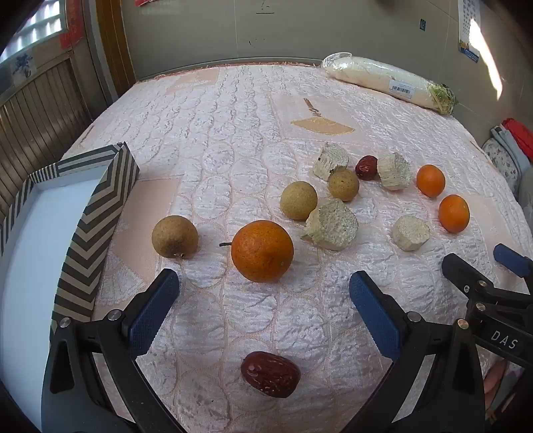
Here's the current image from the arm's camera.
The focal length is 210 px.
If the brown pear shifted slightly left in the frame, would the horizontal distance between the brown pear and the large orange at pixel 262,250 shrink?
no
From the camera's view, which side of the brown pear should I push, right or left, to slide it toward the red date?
left
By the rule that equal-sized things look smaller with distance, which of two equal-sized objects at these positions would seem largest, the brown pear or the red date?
the red date
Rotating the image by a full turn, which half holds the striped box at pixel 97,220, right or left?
left
